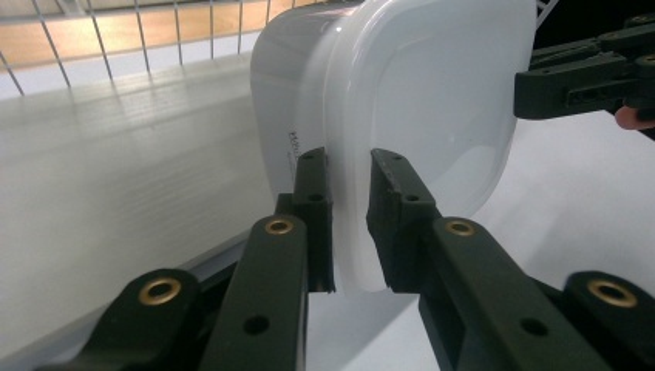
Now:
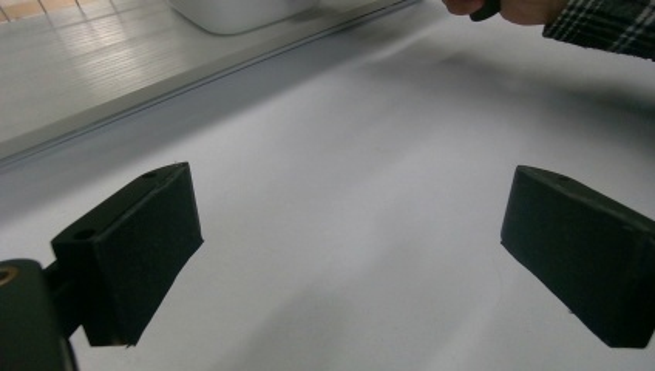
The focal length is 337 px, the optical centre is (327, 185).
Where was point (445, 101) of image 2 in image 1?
hidden
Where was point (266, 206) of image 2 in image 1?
out of view
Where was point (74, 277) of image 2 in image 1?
on the gripper
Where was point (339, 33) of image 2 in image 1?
hidden
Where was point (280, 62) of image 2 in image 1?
hidden
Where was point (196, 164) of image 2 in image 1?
out of view
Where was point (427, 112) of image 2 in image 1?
hidden
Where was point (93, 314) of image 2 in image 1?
on the gripper
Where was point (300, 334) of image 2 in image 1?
out of view
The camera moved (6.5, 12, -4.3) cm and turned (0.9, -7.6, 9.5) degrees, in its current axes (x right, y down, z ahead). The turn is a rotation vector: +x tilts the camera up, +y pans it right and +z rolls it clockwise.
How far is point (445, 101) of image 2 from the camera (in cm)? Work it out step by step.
In image 1: hidden, so can't triangulate
Depth: about 24.4 cm
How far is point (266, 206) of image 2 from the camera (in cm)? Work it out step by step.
In image 1: out of view, so can't triangulate
Depth: about 17.6 cm
